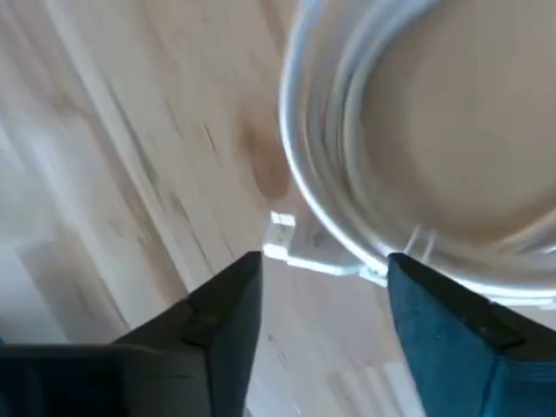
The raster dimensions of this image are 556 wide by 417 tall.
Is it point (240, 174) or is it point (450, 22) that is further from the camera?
point (240, 174)

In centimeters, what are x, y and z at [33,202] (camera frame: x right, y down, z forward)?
(-12.9, -0.3, 20.2)

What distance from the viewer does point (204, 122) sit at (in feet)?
0.556

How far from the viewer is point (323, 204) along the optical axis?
0.490ft

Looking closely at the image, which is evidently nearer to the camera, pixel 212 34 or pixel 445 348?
pixel 445 348

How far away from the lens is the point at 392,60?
0.478ft

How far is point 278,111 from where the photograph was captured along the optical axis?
159 mm

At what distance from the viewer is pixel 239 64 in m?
0.160

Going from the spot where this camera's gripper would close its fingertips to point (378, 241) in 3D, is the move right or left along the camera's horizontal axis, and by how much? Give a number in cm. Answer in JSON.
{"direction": "right", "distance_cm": 2.5}

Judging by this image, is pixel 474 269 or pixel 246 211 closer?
pixel 474 269

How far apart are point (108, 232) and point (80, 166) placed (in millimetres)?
35

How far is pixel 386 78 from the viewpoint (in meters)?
0.148

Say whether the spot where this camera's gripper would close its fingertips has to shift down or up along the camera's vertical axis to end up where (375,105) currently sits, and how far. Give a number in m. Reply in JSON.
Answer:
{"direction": "up", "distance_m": 0.062}

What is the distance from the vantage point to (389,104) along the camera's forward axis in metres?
0.150

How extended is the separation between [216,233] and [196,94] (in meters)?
0.064

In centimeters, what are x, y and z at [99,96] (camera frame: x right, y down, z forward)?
(-8.3, -5.2, 17.8)

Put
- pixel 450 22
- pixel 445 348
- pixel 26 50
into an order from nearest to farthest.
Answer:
pixel 445 348 → pixel 450 22 → pixel 26 50

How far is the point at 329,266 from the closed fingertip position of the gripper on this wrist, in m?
0.054

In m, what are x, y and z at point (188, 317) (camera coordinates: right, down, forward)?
(-0.016, 0.020, 0.068)

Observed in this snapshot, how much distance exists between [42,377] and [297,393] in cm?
18.1

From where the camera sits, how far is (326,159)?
0.152 meters

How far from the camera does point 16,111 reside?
19.1cm

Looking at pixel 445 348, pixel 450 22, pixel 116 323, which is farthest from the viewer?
pixel 116 323

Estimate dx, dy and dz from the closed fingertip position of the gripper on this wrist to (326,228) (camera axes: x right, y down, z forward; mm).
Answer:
(6, -11, 56)

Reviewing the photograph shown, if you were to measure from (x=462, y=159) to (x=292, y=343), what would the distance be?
11.7cm

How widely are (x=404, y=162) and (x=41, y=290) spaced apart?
207 mm

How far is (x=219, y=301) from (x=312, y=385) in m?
0.139
